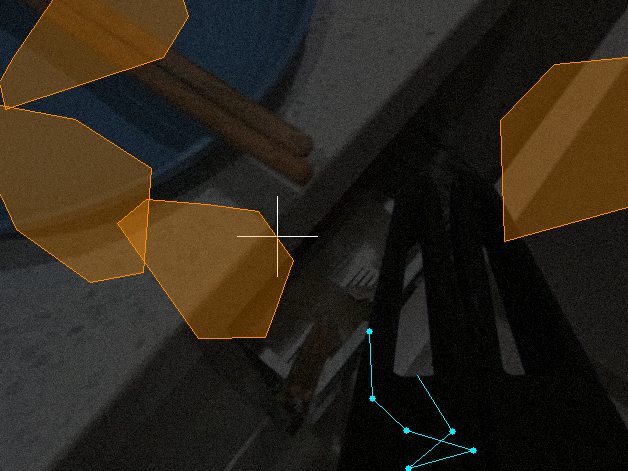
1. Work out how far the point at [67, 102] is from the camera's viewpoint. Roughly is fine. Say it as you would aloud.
nine inches
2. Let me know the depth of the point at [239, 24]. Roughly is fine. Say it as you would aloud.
nine inches
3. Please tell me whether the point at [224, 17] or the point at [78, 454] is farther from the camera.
the point at [224, 17]
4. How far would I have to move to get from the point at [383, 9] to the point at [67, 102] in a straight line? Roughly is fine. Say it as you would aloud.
five inches
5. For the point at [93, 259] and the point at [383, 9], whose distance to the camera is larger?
the point at [383, 9]
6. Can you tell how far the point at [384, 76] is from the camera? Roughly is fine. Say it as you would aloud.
nine inches
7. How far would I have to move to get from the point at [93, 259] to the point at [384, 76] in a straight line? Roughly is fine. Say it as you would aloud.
five inches
